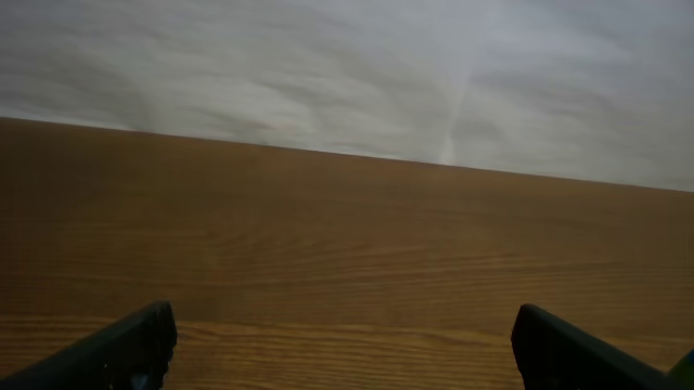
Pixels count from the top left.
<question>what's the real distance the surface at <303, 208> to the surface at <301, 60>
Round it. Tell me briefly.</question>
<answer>26cm or so.</answer>
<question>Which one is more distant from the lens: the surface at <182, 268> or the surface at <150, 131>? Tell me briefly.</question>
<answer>My answer is the surface at <150, 131>.</answer>
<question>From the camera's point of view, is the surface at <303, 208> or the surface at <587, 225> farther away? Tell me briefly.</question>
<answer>The surface at <587, 225> is further.</answer>
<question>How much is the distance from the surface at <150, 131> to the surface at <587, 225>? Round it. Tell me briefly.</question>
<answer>Close to 75cm.</answer>
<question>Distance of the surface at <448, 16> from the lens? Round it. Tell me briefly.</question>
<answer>55cm, roughly.</answer>
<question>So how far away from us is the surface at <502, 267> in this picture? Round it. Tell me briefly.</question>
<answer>Roughly 42cm.</answer>
